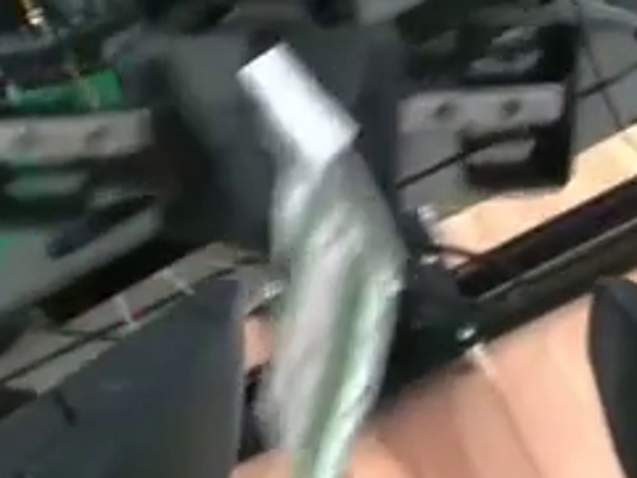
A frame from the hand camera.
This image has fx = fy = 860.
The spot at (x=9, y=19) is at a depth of 343.4 cm.
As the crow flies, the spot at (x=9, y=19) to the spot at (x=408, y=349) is 330.5 cm.
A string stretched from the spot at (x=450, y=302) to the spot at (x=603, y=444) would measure 14.6 cm.
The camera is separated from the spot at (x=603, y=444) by 43.9 cm.
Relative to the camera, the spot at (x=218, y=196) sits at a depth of 22.8 cm.
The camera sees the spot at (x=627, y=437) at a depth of 9.5 cm.
